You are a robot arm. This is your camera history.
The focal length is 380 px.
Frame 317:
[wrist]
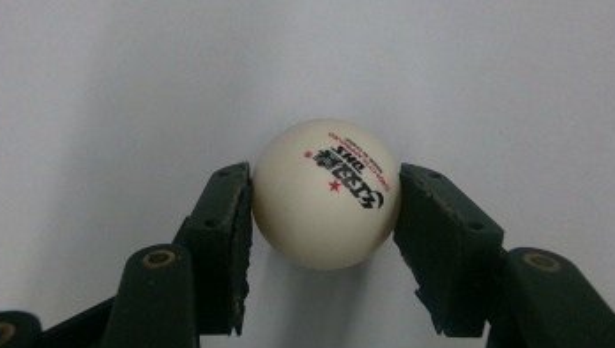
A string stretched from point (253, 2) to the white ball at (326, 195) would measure 107 millimeters.
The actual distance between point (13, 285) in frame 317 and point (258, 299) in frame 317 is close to 97 millimeters.
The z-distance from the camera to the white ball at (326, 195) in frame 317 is 79 millimeters.
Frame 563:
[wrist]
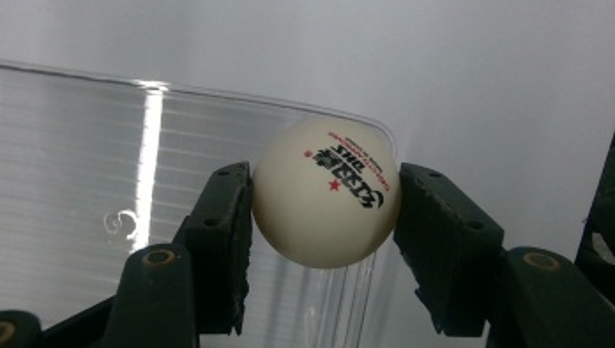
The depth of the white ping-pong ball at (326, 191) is 80 millimeters.
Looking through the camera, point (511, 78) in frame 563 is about 212 millimeters away.
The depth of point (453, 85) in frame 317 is 143 millimeters.
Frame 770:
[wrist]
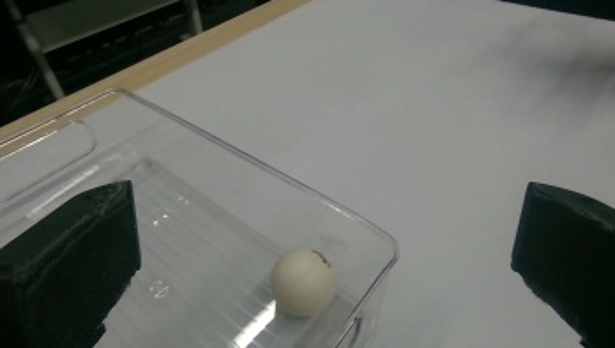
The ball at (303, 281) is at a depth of 220 millimeters.
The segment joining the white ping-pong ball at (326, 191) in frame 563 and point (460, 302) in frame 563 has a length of 32 millimeters.
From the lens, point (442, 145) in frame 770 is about 373 millimeters away.
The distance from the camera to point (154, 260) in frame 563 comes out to 65 millimeters.
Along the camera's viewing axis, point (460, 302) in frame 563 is 71 millimeters out.
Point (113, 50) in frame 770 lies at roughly 2080 millimeters from the camera.
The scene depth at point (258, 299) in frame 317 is 138 millimeters.
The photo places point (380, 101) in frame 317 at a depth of 144 millimeters.
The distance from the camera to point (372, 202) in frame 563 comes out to 83 millimeters.
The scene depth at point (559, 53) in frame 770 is 494 millimeters.
